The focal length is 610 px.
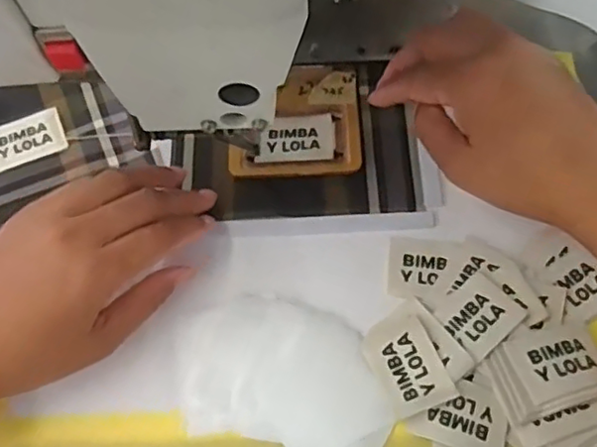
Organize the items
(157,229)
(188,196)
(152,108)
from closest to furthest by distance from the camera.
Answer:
(152,108) < (157,229) < (188,196)

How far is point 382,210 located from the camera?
36.1 cm

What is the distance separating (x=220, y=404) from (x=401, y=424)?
0.092 meters

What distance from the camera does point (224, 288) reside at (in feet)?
1.115

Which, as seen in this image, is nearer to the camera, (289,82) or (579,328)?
(579,328)

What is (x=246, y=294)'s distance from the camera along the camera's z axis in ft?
1.113

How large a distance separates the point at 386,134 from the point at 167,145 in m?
0.137

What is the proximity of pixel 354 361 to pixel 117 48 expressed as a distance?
191 millimetres

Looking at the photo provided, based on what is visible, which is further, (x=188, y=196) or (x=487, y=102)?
(x=188, y=196)

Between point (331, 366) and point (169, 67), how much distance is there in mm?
169

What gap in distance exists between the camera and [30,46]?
243 millimetres

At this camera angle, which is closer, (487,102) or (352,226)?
(487,102)

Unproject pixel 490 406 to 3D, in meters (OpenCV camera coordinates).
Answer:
(0.097, 0.092, 0.310)

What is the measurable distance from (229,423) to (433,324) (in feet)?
0.388

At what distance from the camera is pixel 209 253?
0.349 m

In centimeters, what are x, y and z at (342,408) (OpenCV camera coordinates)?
(2.2, 9.4, 31.2)

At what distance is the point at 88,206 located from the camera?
0.299 metres

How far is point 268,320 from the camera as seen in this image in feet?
1.088

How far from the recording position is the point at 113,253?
0.286 metres

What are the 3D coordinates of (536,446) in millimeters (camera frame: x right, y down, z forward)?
(116, 109, 301)

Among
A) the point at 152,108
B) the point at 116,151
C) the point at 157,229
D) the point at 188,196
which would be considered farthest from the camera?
the point at 116,151

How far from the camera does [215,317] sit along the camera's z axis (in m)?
0.331

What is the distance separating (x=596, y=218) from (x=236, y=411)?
0.198m
